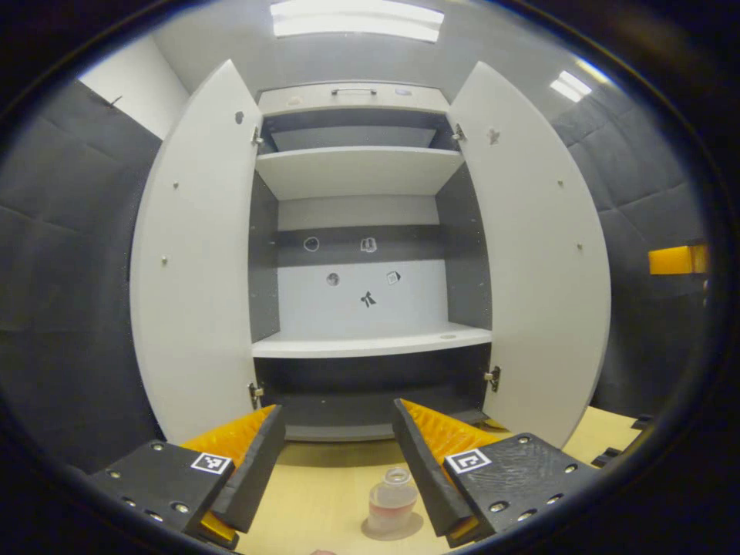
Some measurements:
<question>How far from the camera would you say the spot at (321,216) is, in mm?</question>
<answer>Somewhere near 328 mm.</answer>
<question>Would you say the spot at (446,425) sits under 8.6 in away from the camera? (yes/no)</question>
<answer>yes</answer>
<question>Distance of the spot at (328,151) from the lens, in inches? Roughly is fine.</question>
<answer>It's 8 in away.</answer>
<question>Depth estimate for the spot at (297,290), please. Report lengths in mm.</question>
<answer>The camera is 319 mm from the spot at (297,290).</answer>
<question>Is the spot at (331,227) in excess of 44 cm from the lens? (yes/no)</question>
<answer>no</answer>
